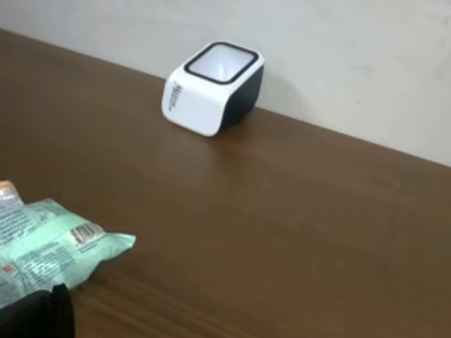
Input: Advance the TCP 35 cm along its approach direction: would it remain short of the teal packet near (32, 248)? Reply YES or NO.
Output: NO
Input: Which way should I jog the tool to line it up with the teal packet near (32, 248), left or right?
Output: Going by the photo, left.
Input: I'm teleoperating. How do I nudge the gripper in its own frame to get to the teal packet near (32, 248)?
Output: Move the gripper 15.8 cm left, 9.6 cm down and 15.5 cm forward.
